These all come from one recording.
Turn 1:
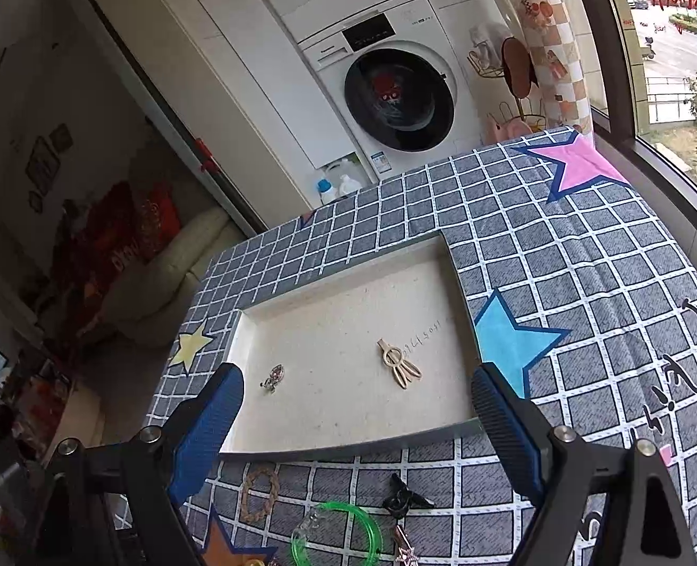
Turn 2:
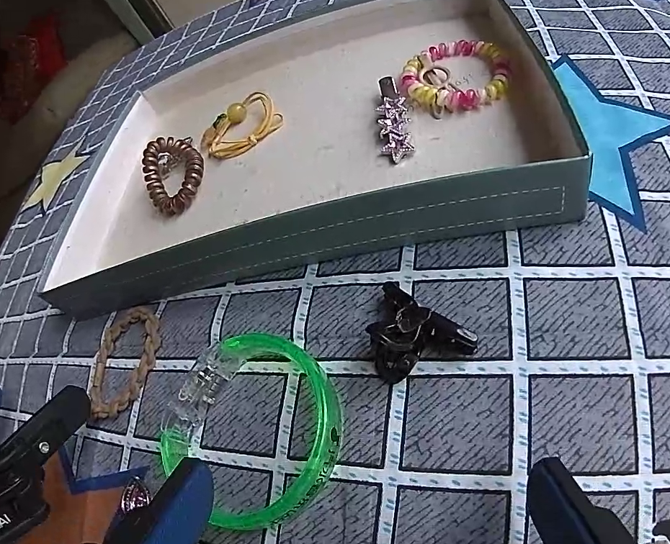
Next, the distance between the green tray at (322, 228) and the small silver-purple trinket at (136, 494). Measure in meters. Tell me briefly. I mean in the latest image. Best guess: 0.140 m.
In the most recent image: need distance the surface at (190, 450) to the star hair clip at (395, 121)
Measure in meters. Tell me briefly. The distance is about 0.181 m.
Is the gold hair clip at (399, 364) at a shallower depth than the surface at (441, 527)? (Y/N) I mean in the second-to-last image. N
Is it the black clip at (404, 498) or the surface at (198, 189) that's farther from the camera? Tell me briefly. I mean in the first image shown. The surface at (198, 189).
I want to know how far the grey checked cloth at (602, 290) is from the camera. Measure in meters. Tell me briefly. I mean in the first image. The grey checked cloth at (602, 290) sits about 0.222 m away.
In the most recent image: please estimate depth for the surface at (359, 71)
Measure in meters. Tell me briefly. Its depth is about 0.269 m.
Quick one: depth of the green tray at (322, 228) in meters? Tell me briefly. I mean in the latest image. 0.175 m, roughly.
